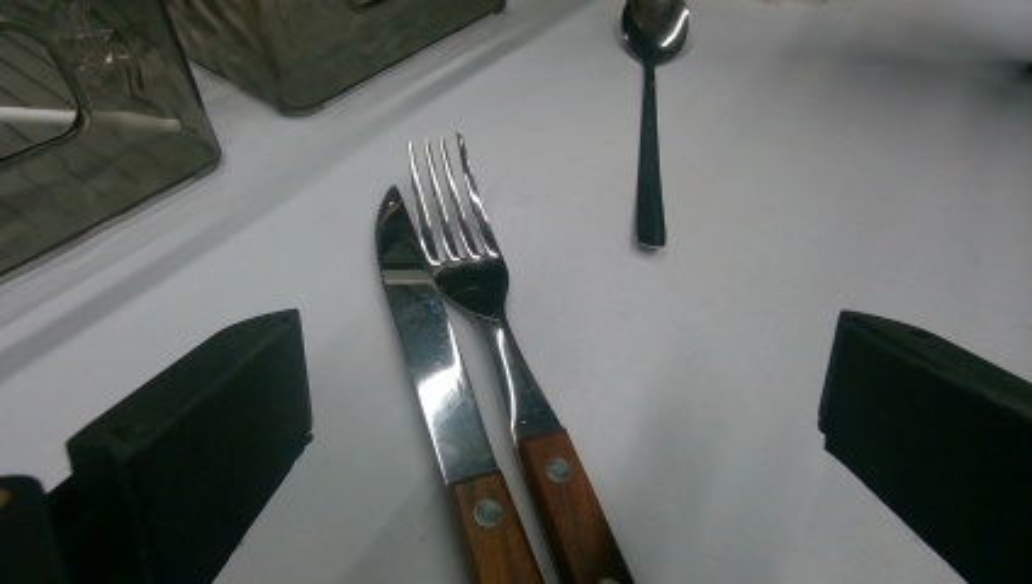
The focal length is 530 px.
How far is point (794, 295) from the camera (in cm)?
17.9
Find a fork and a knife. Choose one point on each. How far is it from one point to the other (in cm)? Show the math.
Fork: pixel (453, 225), depth ~ 18.2 cm
Knife: pixel (495, 546), depth ~ 11.0 cm
Gap across the image ~ 7.8 cm
Depth gap = 18.2 - 11.0 = 7.2 cm
Distance = sqrt(gap across the image**2 + depth gap**2) = sqrt(7.8**2 + 7.2**2) = 10.6 cm
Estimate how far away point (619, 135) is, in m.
0.226
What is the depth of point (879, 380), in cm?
7.1
